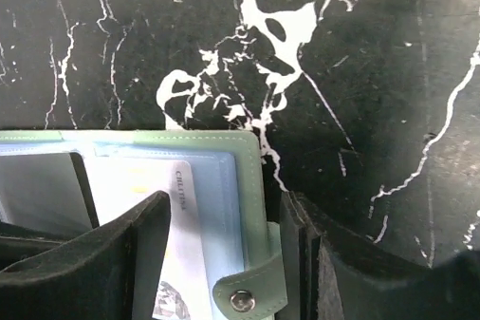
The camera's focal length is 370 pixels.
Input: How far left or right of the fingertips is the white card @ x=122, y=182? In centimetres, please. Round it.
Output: Left: 5 centimetres.
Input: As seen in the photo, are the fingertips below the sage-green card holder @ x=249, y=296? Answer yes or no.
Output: No.
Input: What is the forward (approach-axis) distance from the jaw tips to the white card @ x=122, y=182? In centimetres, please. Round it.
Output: 2 centimetres.
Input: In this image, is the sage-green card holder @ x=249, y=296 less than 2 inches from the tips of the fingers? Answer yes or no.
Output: Yes.
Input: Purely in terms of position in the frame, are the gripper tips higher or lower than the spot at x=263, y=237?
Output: Higher.
